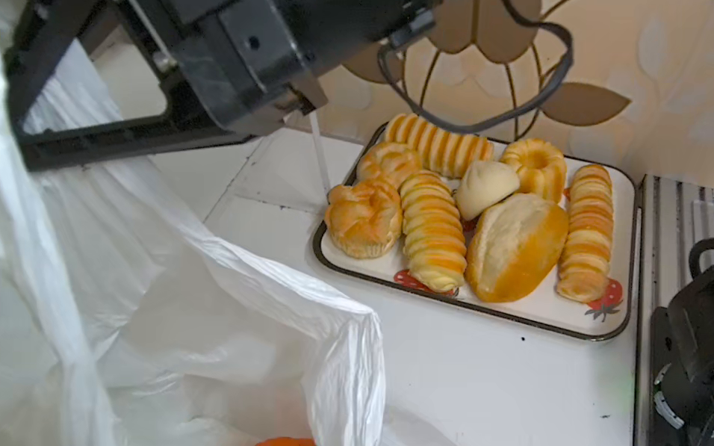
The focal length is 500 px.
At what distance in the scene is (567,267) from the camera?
1.658ft

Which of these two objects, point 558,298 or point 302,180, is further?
point 302,180

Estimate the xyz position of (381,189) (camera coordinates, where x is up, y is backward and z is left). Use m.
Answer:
(0.033, -0.581, -0.033)

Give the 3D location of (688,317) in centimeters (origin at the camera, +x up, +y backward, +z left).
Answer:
(-6.7, -33.8, -25.6)

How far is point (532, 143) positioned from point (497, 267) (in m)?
0.189

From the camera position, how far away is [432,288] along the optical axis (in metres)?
0.519

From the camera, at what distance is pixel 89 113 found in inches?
7.45

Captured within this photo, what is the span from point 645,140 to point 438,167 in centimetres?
27.2

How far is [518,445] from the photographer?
0.409 m

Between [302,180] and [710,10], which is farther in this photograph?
[302,180]

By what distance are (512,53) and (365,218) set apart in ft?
0.883

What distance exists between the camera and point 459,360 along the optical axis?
474 millimetres

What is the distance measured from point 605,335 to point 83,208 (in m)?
0.440

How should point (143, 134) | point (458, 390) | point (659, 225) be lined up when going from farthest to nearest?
1. point (659, 225)
2. point (458, 390)
3. point (143, 134)

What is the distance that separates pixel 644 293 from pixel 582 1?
309 mm

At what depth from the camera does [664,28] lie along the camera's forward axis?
51.4 cm

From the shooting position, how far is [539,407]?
42.9 centimetres

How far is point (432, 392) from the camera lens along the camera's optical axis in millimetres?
456

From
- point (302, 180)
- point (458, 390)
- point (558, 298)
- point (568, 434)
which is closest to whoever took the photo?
point (568, 434)

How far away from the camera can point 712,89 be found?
1.726ft

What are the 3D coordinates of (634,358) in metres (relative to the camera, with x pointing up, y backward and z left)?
(-0.127, -0.449, -0.280)

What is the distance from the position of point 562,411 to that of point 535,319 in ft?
0.313

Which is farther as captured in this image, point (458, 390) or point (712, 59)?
point (712, 59)
